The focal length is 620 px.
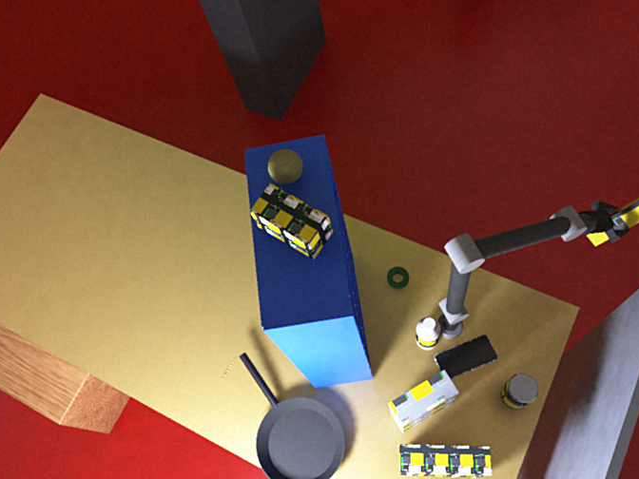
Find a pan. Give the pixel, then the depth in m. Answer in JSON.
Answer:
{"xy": [297, 436], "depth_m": 1.697}

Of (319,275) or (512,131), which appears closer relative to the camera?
(319,275)

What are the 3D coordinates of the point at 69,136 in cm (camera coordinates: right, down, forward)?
(-87.4, -36.1, 217.5)

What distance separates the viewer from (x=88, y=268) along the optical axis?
197.4cm

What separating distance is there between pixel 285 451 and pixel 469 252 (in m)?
0.838

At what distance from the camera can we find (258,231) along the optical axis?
3.894ft

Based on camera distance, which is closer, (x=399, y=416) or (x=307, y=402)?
(x=399, y=416)

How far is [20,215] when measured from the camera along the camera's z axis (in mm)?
2082

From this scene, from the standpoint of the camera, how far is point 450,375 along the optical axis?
1700mm

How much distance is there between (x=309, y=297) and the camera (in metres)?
1.125

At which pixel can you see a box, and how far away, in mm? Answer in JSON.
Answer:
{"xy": [423, 401], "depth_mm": 1492}

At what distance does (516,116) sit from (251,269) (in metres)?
1.556

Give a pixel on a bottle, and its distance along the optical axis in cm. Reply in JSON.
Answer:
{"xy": [428, 333], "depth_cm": 161.4}

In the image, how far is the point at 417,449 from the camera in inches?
54.47

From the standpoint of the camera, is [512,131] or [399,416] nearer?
[399,416]

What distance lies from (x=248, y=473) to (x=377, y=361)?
954mm

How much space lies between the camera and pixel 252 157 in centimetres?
124.9

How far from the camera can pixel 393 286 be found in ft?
5.918

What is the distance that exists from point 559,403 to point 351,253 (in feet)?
2.561

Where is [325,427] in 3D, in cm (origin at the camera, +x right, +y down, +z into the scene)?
(1.7, 51.0, 169.7)
